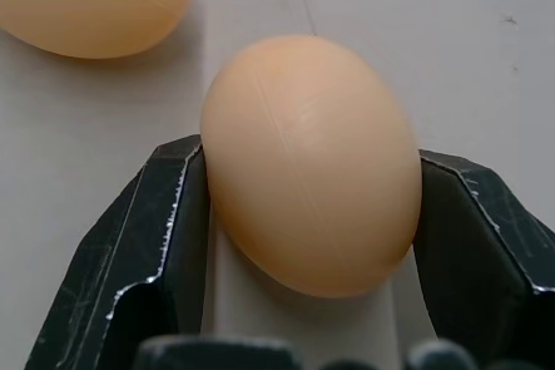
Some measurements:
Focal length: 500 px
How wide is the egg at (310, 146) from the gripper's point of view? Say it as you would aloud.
thirty-six millimetres
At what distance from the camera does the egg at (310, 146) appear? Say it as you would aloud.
seventy-six millimetres
